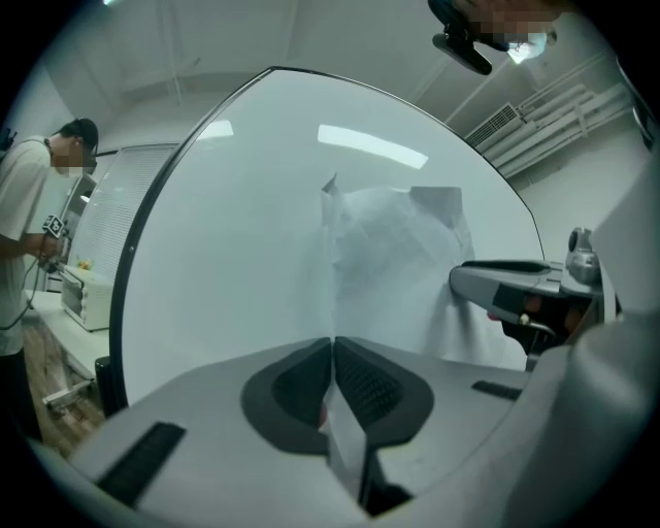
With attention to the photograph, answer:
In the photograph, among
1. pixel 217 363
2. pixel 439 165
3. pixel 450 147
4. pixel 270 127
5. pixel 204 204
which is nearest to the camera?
pixel 217 363

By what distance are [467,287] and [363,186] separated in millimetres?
140

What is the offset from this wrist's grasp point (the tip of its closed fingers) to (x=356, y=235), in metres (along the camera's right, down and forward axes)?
(0.014, -0.077, 0.021)

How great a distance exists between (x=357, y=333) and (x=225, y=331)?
0.101 metres

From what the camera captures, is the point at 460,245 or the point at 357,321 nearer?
the point at 357,321

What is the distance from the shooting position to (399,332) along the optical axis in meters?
0.126

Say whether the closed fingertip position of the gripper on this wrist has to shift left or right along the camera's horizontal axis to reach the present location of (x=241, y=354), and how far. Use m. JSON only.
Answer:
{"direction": "left", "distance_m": 0.071}

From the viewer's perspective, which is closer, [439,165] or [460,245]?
[460,245]

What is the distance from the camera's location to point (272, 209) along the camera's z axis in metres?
0.121

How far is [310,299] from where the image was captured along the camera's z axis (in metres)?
0.111

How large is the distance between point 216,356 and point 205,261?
0.071 m

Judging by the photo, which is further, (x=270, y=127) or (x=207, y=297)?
(x=270, y=127)

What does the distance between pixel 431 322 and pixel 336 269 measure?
103 mm

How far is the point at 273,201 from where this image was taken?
123mm

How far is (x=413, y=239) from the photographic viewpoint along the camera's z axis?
0.464 feet

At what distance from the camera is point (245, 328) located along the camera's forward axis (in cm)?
9.7

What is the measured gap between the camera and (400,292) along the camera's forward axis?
13.3 centimetres

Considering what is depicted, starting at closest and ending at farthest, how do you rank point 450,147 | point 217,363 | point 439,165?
point 217,363, point 439,165, point 450,147

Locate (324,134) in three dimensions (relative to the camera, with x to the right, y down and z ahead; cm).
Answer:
(-0.8, -15.7, 15.8)

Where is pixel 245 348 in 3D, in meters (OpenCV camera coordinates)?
(-0.060, 0.060, 0.094)

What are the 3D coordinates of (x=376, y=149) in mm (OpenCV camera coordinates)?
(60, -148, 172)

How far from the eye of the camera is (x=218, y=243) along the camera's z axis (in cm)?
10.5

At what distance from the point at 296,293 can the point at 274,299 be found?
16 millimetres

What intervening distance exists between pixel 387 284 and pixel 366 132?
20.8 cm

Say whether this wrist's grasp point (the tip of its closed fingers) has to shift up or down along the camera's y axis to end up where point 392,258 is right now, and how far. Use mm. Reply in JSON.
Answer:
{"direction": "up", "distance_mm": 57}

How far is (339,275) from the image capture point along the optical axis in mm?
126

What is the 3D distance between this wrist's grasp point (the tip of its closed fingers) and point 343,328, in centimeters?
1.1
